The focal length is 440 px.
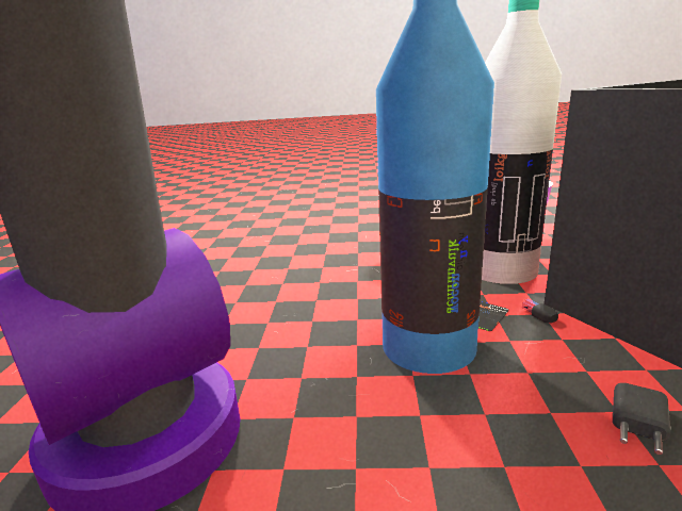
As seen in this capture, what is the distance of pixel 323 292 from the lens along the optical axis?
1.774ft

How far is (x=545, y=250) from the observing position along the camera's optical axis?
62.1cm

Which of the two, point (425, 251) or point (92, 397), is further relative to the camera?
point (425, 251)

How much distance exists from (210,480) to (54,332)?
14.1 cm

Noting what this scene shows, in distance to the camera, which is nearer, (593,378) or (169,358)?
(169,358)

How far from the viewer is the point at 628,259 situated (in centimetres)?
38.9

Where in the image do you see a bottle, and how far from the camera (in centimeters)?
(519, 146), 47.2 centimeters

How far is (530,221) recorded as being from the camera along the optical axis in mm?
504

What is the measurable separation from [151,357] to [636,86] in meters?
0.488

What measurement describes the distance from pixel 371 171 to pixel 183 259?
3.188ft

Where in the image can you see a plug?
[642,413]

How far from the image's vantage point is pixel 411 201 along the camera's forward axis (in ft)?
1.084

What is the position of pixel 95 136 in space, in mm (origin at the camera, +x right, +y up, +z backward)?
(-117, 56, -209)

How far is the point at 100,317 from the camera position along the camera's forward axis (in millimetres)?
242

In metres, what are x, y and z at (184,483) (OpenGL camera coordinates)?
(-0.098, -0.143, -0.276)

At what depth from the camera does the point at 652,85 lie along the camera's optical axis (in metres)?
0.440

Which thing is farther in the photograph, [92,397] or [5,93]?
[92,397]

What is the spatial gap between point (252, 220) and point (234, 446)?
1.866 feet

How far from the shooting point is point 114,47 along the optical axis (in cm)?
20.8
